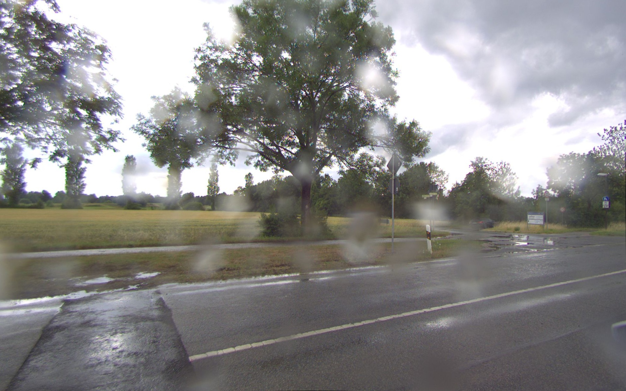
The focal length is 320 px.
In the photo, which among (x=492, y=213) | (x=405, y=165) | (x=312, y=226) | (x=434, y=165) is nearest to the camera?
(x=312, y=226)

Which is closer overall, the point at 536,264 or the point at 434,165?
the point at 536,264

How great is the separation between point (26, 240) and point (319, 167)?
41.1 ft

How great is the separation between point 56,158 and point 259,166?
11708 mm

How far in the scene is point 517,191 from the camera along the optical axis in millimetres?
52993

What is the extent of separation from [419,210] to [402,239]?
52.1 m

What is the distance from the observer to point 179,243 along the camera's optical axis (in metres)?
12.0

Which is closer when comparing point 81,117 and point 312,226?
point 81,117

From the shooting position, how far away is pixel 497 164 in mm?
54892

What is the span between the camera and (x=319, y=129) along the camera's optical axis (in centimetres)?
2051

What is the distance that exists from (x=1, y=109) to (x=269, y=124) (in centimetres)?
912

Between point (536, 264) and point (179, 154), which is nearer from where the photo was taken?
point (536, 264)

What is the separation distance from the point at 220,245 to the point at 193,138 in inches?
251

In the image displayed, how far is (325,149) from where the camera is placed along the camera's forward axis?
1928 cm

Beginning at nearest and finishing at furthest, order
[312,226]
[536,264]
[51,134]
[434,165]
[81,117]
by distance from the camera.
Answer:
[536,264]
[81,117]
[51,134]
[312,226]
[434,165]

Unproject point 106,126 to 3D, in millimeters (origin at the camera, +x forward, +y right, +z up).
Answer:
(16302, -10591, 3474)

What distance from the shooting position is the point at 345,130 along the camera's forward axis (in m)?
18.2

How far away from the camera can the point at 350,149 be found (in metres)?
21.2

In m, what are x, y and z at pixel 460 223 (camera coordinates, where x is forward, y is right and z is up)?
(49.56, 22.47, -3.76)

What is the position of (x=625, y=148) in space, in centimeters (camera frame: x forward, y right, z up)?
(3721, 3590, 549)

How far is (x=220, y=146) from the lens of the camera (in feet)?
71.0

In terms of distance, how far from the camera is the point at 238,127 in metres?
19.7

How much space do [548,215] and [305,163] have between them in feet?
179
